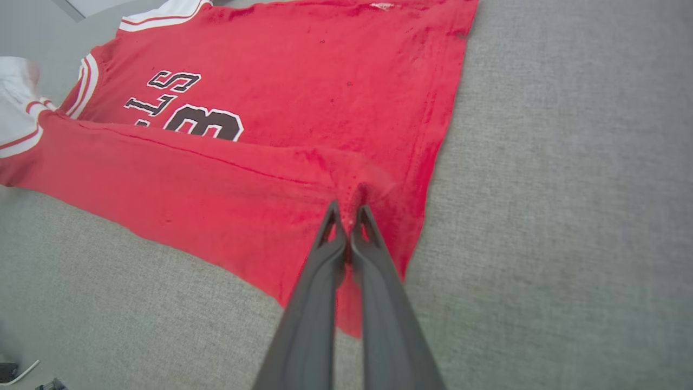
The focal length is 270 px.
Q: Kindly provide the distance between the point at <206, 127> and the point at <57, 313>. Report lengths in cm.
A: Approx. 19.2 centimeters.
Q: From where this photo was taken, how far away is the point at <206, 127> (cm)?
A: Approx. 21.3 centimeters.
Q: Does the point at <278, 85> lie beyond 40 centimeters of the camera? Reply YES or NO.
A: NO.
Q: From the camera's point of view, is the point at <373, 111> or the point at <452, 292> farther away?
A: The point at <373, 111>.
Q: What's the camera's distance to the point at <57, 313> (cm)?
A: Approx. 19.8 centimeters.
